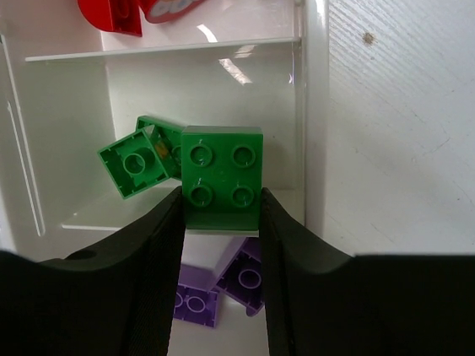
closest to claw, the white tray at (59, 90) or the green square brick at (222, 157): green square brick
